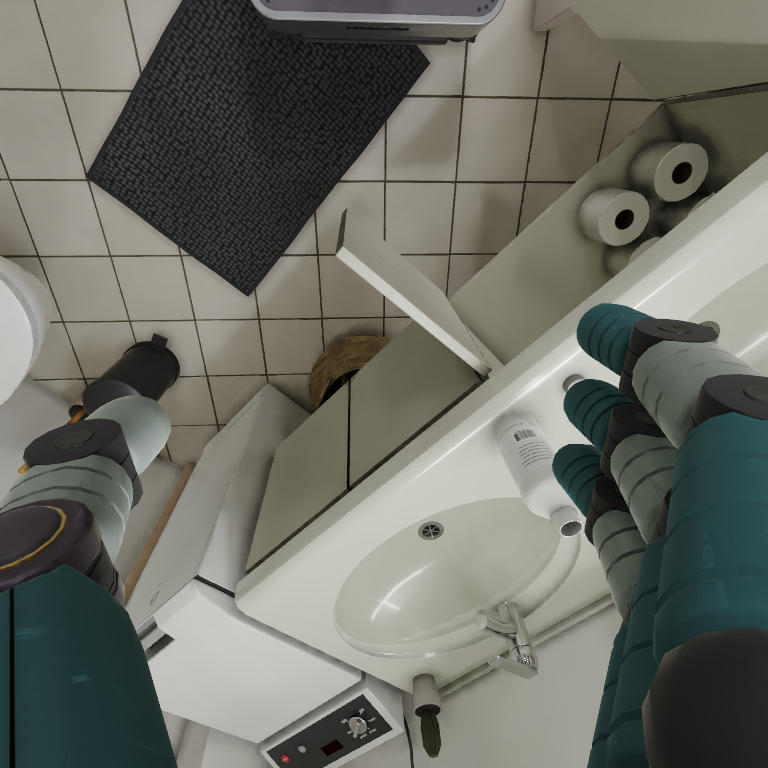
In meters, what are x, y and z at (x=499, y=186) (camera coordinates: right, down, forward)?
(0.358, -0.612, 1.319)

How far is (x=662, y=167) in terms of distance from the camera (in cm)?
87.7

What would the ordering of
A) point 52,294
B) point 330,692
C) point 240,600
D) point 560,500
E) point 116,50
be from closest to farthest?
point 560,500 < point 240,600 < point 330,692 < point 116,50 < point 52,294

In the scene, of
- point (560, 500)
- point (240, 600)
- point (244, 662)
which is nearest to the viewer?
point (560, 500)

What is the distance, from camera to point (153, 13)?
1.073m

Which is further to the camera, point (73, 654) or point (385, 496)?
point (385, 496)

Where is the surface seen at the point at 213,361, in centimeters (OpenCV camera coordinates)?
(-61.7, -8.1, 154.2)

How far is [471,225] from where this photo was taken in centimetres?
137.0

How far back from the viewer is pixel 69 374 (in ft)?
5.023

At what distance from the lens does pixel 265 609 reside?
33.48 inches

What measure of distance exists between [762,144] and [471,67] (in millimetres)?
739

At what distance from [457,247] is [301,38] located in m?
0.704

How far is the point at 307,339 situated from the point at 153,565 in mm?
826

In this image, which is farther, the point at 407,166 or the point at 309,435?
the point at 407,166

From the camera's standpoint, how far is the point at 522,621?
880mm

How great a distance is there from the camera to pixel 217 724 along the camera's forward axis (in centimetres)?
105.5

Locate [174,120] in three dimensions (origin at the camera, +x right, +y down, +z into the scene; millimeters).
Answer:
(-578, -727, 1176)

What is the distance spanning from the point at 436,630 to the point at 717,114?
1.190 m

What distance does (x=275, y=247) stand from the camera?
4.425 feet

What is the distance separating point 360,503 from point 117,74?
1282 mm

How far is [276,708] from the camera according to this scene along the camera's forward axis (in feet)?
3.397

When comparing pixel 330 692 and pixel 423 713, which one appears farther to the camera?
pixel 330 692

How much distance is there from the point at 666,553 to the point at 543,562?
89.8 centimetres
